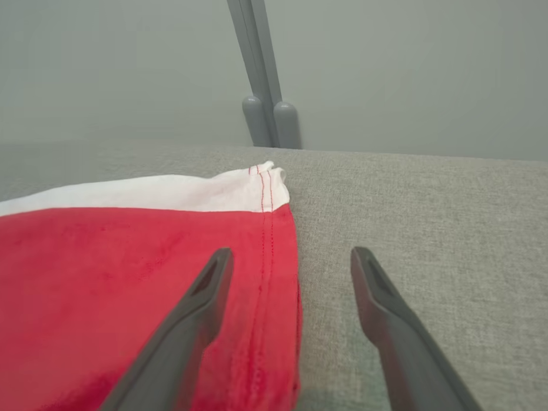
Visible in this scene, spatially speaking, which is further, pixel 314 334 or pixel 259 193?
pixel 259 193

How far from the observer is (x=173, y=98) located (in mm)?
607

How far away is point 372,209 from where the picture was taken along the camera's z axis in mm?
165

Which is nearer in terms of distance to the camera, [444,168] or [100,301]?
[100,301]

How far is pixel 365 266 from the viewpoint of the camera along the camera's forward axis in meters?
0.092

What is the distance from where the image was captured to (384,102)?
0.461 meters

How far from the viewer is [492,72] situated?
382mm

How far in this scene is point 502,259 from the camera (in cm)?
13.0

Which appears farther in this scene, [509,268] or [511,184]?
[511,184]

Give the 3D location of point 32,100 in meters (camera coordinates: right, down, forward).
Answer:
(-0.594, -0.258, 0.740)

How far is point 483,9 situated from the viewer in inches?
13.31

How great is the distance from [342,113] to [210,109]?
0.265 metres

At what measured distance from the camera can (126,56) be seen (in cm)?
56.5

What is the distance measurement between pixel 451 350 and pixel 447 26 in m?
0.406

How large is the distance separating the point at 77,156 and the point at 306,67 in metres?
0.341

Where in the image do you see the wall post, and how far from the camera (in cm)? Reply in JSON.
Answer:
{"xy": [263, 70], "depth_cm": 51.3}

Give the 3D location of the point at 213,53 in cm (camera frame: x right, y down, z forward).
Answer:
(-10.1, -25.4, 50.9)

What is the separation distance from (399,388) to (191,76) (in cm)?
59.6
